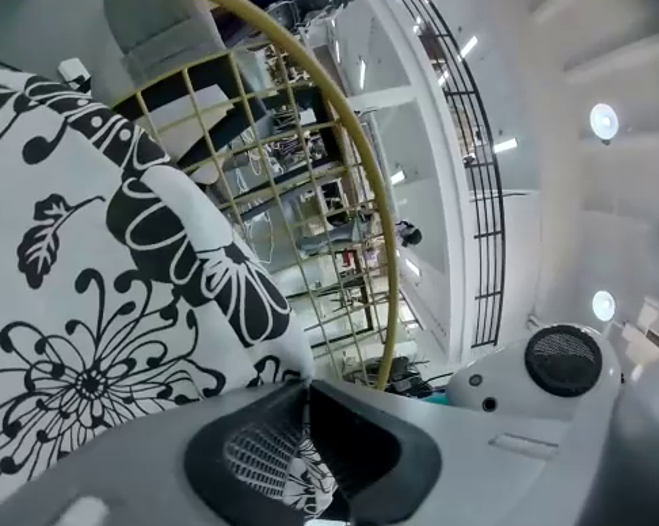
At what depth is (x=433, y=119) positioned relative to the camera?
2825 mm

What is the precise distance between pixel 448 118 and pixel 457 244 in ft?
6.73

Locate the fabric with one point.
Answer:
(68, 319)

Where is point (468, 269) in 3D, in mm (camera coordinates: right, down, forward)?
(2468, 70, 3365)

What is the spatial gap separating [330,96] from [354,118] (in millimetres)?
28

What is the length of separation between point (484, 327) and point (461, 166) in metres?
3.35

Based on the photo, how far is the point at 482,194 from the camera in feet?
10.80

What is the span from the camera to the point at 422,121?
291.2 cm

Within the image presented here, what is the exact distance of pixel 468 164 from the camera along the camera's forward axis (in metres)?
3.20

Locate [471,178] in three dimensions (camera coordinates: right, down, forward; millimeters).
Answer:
(2524, -1519, 3248)

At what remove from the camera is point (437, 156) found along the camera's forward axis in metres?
2.98

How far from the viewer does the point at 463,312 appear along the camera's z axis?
12.052 feet

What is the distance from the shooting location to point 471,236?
126.24 inches

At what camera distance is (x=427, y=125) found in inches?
112.52

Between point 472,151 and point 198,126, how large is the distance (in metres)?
4.37
